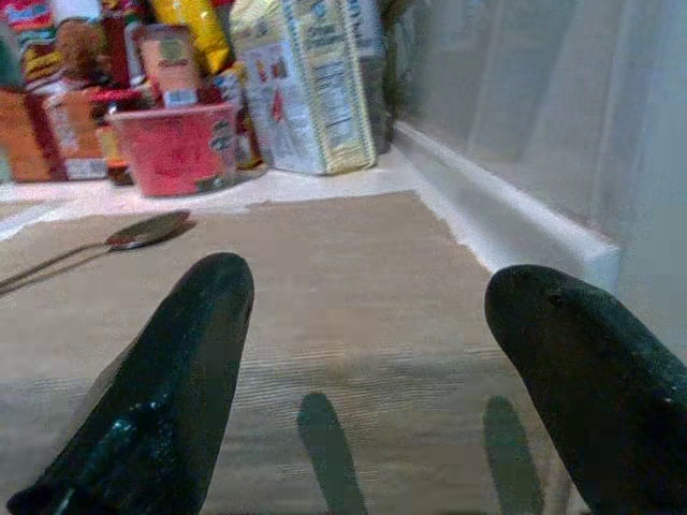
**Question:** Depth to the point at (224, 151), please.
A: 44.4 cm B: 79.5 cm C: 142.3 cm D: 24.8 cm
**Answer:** A: 44.4 cm

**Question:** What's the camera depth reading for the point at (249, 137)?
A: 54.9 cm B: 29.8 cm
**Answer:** A: 54.9 cm

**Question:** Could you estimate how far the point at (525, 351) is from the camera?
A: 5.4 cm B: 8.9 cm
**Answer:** B: 8.9 cm

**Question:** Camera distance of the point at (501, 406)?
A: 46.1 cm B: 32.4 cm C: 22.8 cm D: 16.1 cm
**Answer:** D: 16.1 cm

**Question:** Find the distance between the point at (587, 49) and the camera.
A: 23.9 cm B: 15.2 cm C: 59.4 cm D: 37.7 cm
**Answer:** B: 15.2 cm

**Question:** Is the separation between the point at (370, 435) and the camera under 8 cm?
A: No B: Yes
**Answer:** A: No

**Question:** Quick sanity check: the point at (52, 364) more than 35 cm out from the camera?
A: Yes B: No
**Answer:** B: No

